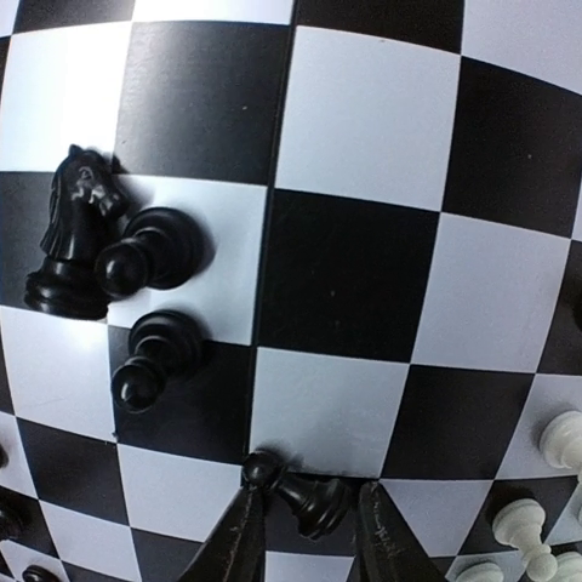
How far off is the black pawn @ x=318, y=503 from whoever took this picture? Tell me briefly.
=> Approximately 0.085m.
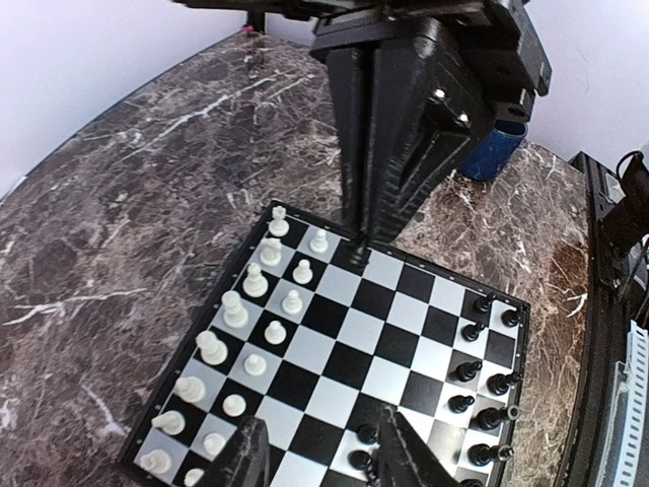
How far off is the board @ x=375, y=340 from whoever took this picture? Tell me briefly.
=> Approximately 0.271m.
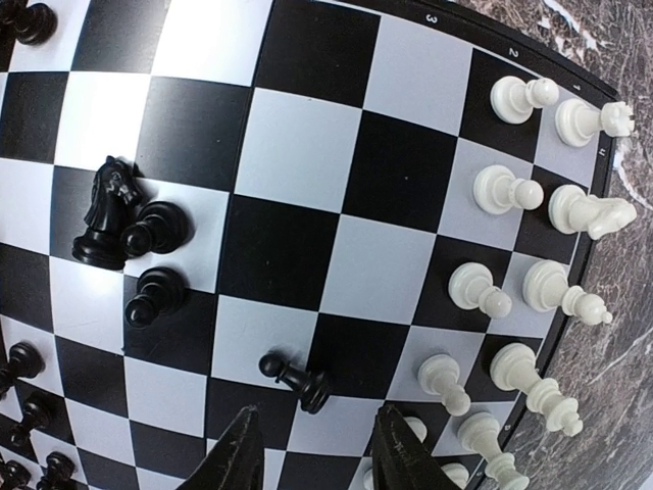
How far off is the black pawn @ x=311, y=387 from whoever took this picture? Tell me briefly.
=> Approximately 0.106m.
